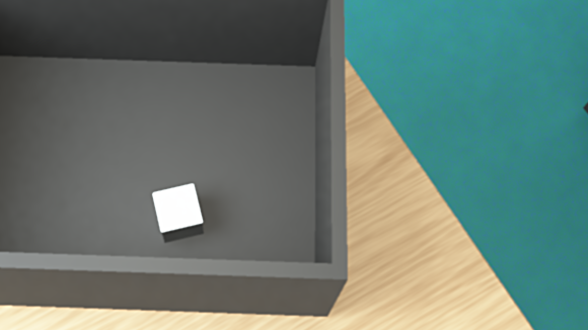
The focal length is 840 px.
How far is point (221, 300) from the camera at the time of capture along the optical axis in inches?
31.54

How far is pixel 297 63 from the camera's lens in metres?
0.96

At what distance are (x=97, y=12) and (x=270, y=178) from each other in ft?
0.83

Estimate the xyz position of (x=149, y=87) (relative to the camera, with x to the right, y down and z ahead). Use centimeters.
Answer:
(-16.4, -8.8, 94.5)

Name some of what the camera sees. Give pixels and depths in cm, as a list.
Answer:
- cube (178,213): 85.1 cm

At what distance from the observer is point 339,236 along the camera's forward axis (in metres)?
0.72

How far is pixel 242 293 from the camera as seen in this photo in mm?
769

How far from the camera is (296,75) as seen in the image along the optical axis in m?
0.96

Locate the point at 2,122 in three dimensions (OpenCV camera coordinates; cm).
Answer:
(-32.5, -4.7, 91.9)

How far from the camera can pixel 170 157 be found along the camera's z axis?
3.008 feet

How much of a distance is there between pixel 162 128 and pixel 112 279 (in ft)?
0.80

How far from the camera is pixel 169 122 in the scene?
93.1 cm

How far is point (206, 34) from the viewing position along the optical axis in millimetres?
900
